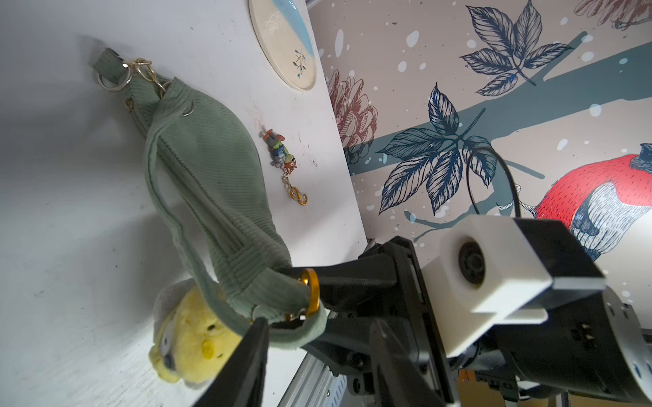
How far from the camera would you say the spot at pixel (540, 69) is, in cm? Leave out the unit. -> 50.2
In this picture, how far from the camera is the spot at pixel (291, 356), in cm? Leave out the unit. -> 35.7
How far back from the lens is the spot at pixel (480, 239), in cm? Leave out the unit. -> 9.8
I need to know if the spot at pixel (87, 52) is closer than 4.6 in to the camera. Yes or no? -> no
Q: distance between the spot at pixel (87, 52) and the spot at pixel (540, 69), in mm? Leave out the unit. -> 765
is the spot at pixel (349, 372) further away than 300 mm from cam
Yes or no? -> no
